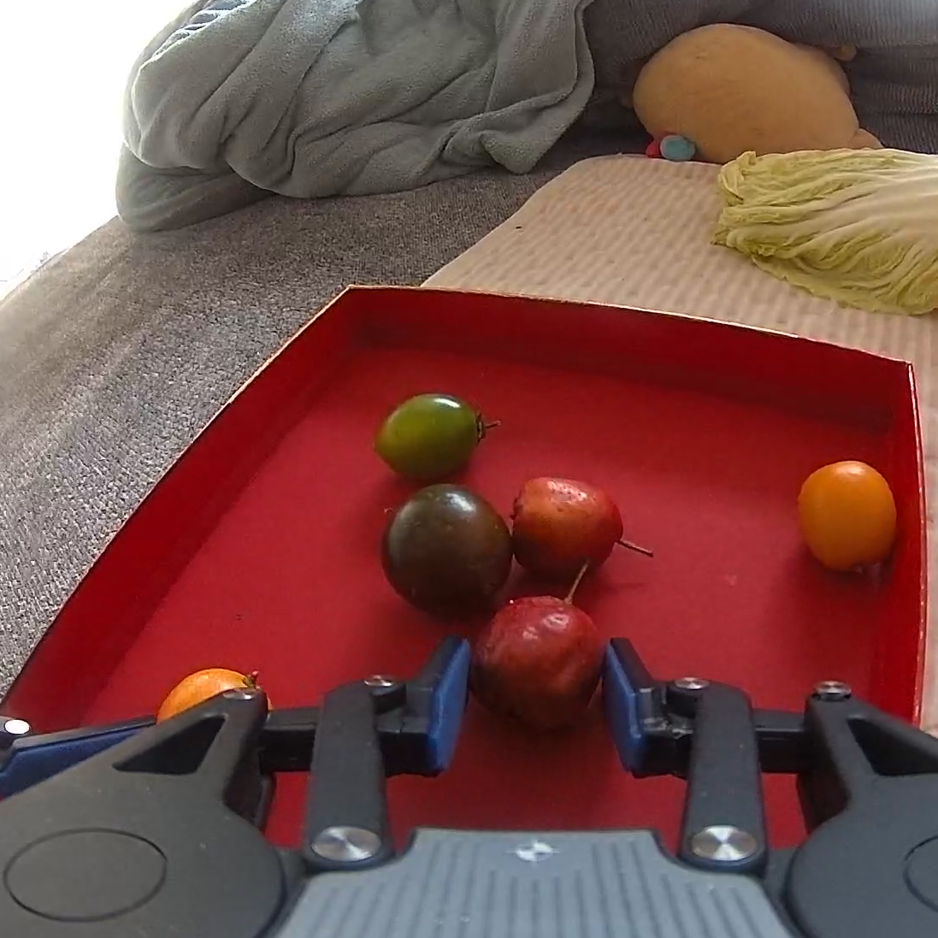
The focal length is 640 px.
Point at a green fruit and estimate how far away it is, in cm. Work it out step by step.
Position in the image: (430, 436)
Opposite edges: (401, 475), (455, 398)
Size in pixels = sqrt((455 - 401)^2 + (475 - 398)^2) = 94 px
Actual size: about 3.3 cm
Distance from the camera = focal length * actual size / size in pixels = 640 * 3.3 / 94 = 22.5 cm
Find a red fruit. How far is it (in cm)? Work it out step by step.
Position in the image: (539, 656)
Opposite edges: (477, 637), (597, 682)
Size in pixels = sqrt((597 - 477)^2 + (682 - 637)^2) = 128 px
Actual size: about 2.8 cm
Distance from the camera = focal length * actual size / size in pixels = 640 * 2.8 / 128 = 14.0 cm
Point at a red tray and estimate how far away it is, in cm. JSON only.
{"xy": [249, 559], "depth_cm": 21.7}
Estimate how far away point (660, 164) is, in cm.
40.6
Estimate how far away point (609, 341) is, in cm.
24.3
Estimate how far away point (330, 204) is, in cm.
48.2
